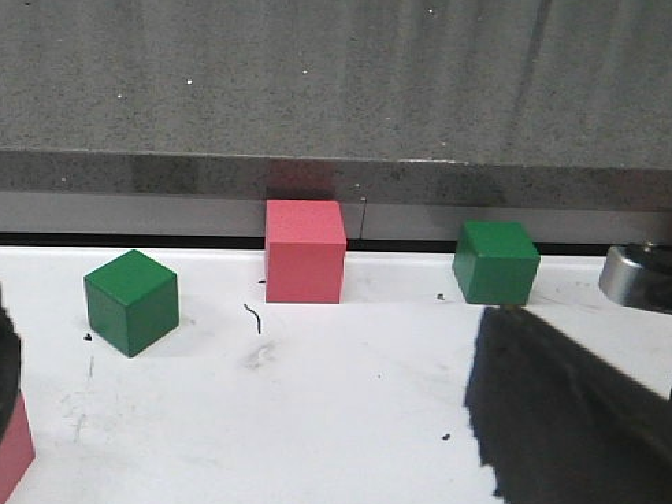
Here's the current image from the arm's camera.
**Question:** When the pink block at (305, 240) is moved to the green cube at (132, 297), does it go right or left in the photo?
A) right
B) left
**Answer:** B)

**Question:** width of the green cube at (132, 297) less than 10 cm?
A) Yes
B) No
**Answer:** A)

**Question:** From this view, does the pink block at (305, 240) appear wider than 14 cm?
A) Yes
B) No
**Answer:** B)

